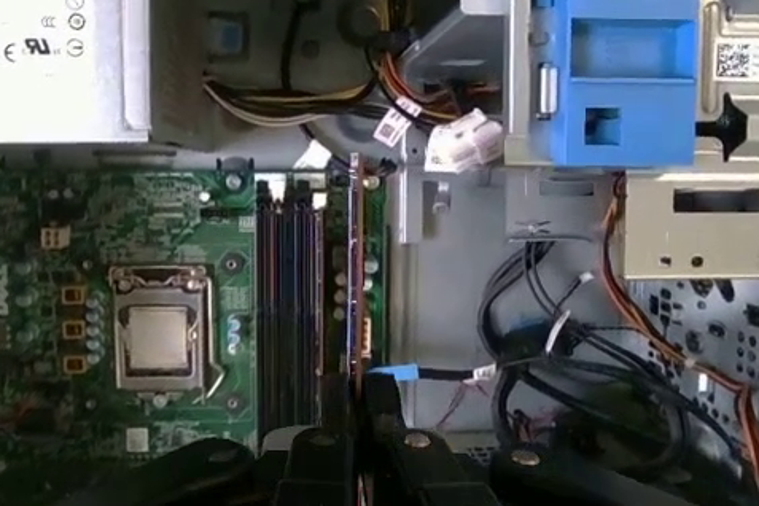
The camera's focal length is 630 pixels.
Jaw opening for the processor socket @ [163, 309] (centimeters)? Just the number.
5
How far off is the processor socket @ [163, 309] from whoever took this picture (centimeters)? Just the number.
33
